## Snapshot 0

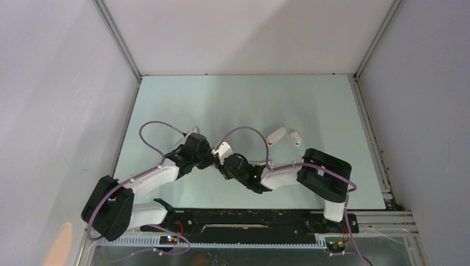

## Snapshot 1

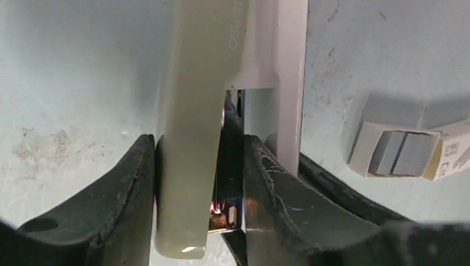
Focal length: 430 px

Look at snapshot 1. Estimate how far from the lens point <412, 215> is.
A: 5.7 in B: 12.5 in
B
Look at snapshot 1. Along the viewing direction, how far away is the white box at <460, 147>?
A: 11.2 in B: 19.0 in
A
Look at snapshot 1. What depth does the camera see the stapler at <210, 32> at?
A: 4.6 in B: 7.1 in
A
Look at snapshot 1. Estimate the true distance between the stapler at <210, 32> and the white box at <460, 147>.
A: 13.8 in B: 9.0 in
B
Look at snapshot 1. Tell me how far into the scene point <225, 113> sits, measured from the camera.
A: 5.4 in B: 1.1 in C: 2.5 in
A
